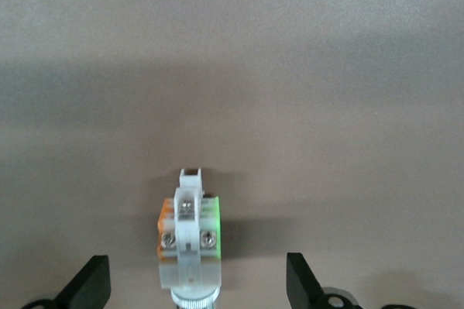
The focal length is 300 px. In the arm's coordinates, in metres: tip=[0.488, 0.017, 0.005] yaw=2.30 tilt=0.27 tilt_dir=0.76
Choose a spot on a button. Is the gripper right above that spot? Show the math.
Button: pixel (188, 245)
Going straight down, the gripper lands at: (199, 260)
Offset right in the picture ≈ -0.003 m
Offset up in the picture ≈ 0.025 m
Picture right, in the arm's axes = (cos(yaw), sin(yaw)) = (cos(2.30), sin(2.30)) = (-0.666, 0.746)
Picture up, in the arm's axes = (-sin(yaw), cos(yaw)) = (-0.746, -0.666)
Move = offset right × picture right + offset up × picture up = -0.003 × (-0.666, 0.746) + 0.025 × (-0.746, -0.666) = (-0.017, -0.019) m
Target = tip + move = (0.488, 0.017) + (-0.017, -0.019) = (0.471, -0.002) m
Distance to move = √((-0.017)² + (-0.019)²) = 0.025 m
Lined up (within 0.02 m)? 0.025 ≥ 0.02, so no
